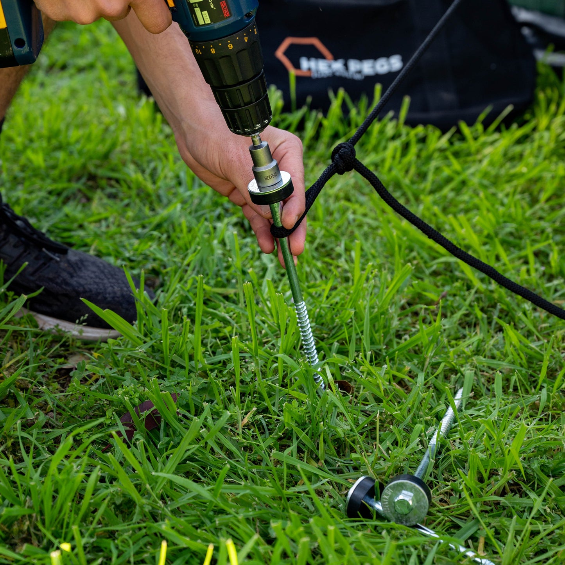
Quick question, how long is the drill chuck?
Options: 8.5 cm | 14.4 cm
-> 8.5 cm
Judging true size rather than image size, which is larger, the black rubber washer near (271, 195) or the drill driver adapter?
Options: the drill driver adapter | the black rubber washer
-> the drill driver adapter
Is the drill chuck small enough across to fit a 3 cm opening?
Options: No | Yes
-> No
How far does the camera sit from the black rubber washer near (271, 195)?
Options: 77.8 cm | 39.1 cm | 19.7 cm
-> 77.8 cm
